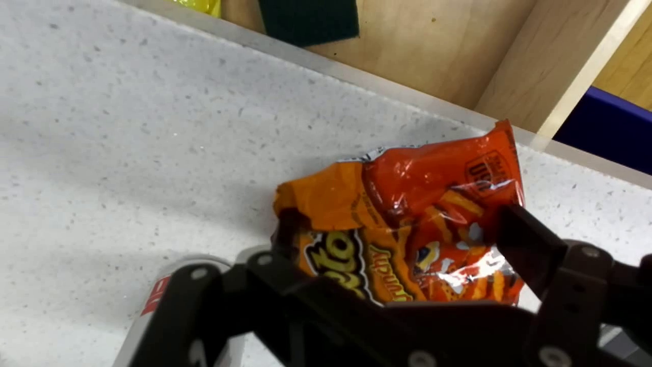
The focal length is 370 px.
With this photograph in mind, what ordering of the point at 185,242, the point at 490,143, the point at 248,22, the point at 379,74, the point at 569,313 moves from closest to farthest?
the point at 569,313 → the point at 490,143 → the point at 185,242 → the point at 248,22 → the point at 379,74

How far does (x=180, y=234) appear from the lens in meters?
0.202

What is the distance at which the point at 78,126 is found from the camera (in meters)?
0.169

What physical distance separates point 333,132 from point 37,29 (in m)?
0.127

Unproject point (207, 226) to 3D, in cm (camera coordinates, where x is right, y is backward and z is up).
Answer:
(-6.6, -20.0, -2.5)

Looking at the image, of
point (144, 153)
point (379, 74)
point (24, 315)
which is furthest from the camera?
point (379, 74)

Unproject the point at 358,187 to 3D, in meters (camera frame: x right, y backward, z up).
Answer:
(0.012, -0.156, -0.003)

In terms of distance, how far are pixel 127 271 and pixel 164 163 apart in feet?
0.260

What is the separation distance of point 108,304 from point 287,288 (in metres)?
0.188

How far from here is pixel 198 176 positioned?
18.4 cm

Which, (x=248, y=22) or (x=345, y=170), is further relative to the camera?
(x=248, y=22)

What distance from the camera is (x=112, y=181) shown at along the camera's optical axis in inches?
7.26

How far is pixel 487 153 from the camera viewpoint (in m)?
0.151

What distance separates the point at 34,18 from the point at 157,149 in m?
0.067

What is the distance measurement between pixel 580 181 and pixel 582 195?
1.0 cm

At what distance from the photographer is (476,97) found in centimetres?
32.7

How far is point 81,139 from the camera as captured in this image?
17.3 centimetres

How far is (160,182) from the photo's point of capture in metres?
0.185

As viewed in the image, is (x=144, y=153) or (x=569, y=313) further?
(x=144, y=153)

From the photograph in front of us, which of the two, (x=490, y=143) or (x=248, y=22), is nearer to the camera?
(x=490, y=143)

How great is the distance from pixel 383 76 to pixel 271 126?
0.566 feet

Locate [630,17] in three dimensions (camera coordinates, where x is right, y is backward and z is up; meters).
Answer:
(0.172, -0.213, 0.093)

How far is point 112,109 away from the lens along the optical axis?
0.166 meters
